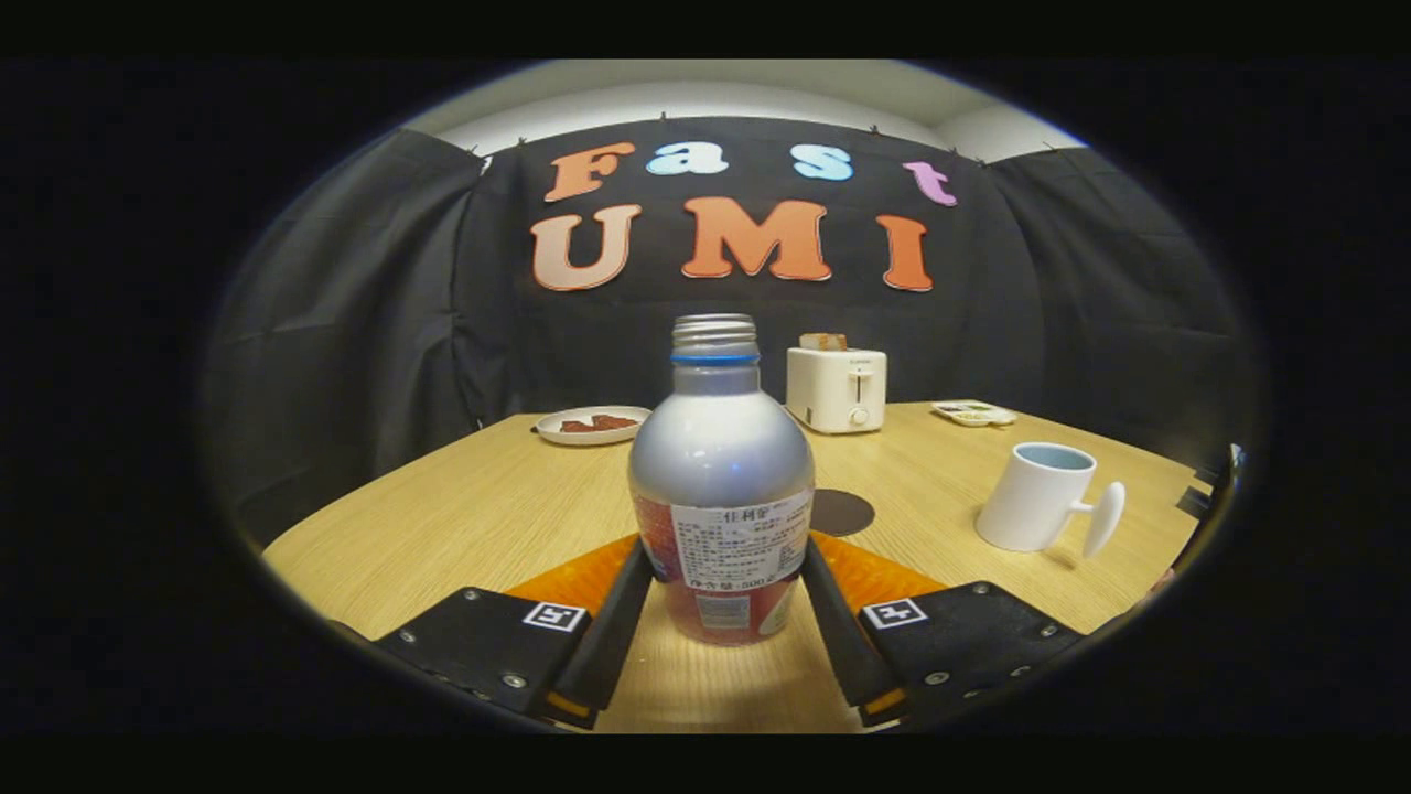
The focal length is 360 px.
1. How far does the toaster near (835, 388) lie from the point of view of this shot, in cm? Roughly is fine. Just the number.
47
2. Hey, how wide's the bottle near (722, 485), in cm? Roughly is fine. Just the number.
6
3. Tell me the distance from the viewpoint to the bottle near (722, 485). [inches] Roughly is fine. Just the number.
4
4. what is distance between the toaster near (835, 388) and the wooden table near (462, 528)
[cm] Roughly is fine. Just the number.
46
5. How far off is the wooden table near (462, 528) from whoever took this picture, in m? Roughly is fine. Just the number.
0.23
